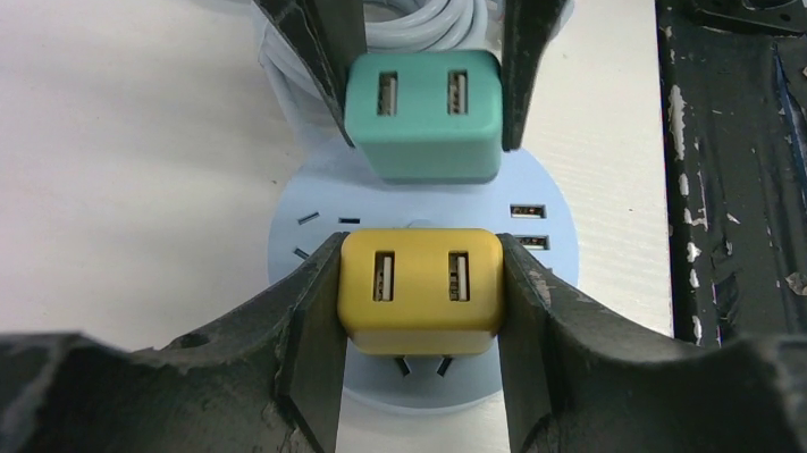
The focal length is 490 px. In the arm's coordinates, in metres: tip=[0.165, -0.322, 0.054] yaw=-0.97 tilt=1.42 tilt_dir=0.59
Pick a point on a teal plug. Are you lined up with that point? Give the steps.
Teal plug: at (425, 95)
Spot straight below the gripper: (417, 292)
Error right in the image ≈ -0.002 m
Error up in the image ≈ 0.022 m
Image right, in the arm's axes = (cos(yaw), sin(yaw)) = (cos(-0.97), sin(-0.97)) = (0.565, -0.825)
Image up, in the arm's axes = (-sin(yaw), cos(yaw)) = (0.825, 0.565)
Move = error right × image right + error up × image up = -0.002 × (0.565, -0.825) + 0.022 × (0.825, 0.565) = (0.017, 0.014) m
Target = tip + move = (0.165, -0.322) + (0.017, 0.014) = (0.182, -0.308) m
Distance to move = √(0.017² + 0.014²) = 0.022 m
Lined up (within 0.02 m)? 0.022 ≥ 0.02, so no
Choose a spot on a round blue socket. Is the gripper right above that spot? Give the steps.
Round blue socket: at (334, 200)
Spot straight below the gripper: (417, 292)
Error right in the image ≈ -0.031 m
Error up in the image ≈ 0.021 m
Image right, in the arm's axes = (cos(yaw), sin(yaw)) = (cos(-0.97), sin(-0.97)) = (0.565, -0.825)
Image up, in the arm's axes = (-sin(yaw), cos(yaw)) = (0.825, 0.565)
Move = error right × image right + error up × image up = -0.031 × (0.565, -0.825) + 0.021 × (0.825, 0.565) = (0.000, 0.037) m
Target = tip + move = (0.165, -0.322) + (0.000, 0.037) = (0.165, -0.285) m
Distance to move = √(0.000² + 0.037²) = 0.037 m
Lined up (within 0.02 m)? 0.037 ≥ 0.02, so no
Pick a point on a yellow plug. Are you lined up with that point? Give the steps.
Yellow plug: at (421, 276)
Spot straight below the gripper: (417, 292)
Error right in the image ≈ -0.002 m
Error up in the image ≈ -0.021 m (as if seen from straight overhead; perspective puts the point's pixel above the landing spot)
Image right, in the arm's axes = (cos(yaw), sin(yaw)) = (cos(-0.97), sin(-0.97)) = (0.565, -0.825)
Image up, in the arm's axes = (-sin(yaw), cos(yaw)) = (0.825, 0.565)
Move = error right × image right + error up × image up = -0.002 × (0.565, -0.825) + (-0.021) × (0.825, 0.565) = (-0.018, -0.010) m
Target = tip + move = (0.165, -0.322) + (-0.018, -0.010) = (0.147, -0.332) m
Distance to move = √((-0.018)² + (-0.010)²) = 0.021 m
Lined up (within 0.02 m)? 0.021 ≥ 0.02, so no
